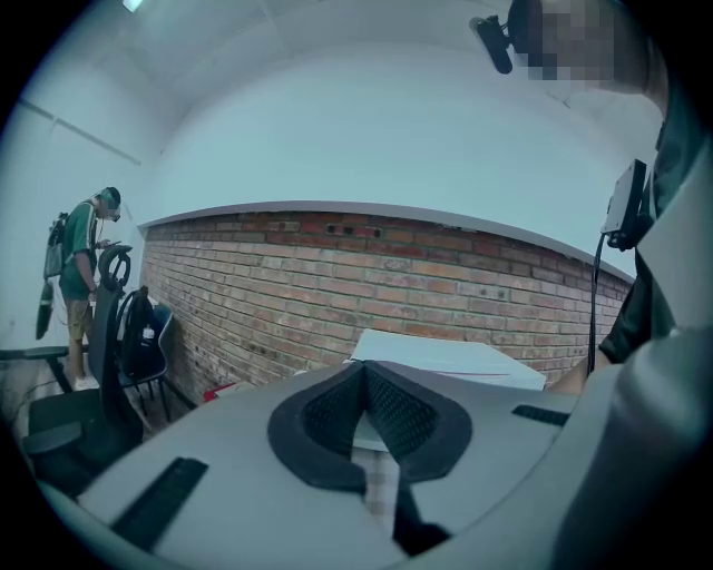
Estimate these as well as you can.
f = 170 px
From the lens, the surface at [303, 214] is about 0.706m away.
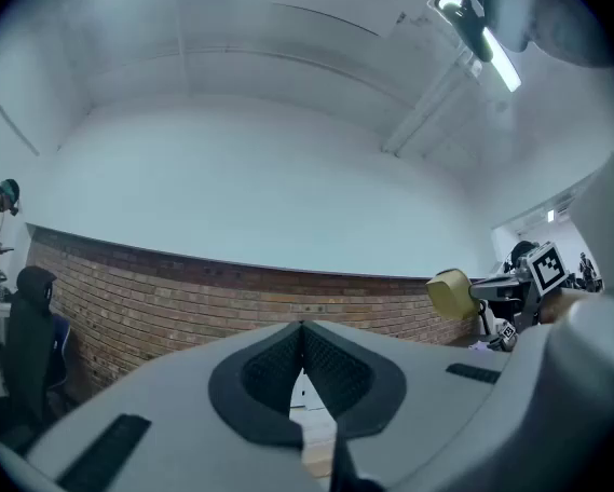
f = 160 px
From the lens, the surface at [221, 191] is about 0.891m away.
